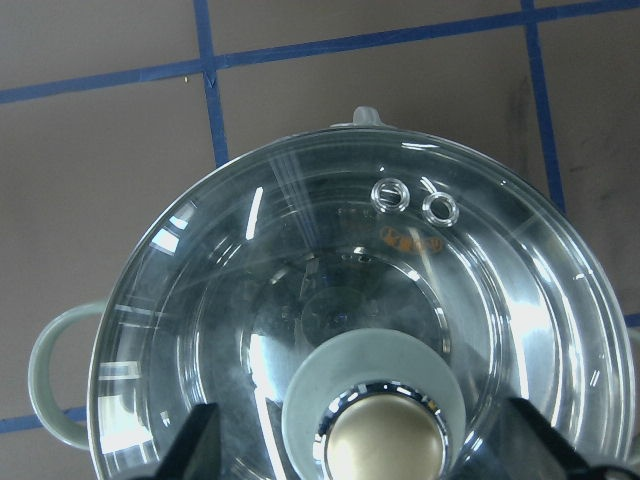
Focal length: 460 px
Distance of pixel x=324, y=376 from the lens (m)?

It's about 0.162m away.

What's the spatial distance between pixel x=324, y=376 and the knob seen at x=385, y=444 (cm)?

My estimate is 3.2cm.

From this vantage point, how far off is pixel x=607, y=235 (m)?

I'd say 0.343m.

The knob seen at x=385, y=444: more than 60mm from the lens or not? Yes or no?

yes

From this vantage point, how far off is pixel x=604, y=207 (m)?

It's roughly 0.343m from the lens.

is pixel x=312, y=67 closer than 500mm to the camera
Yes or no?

yes

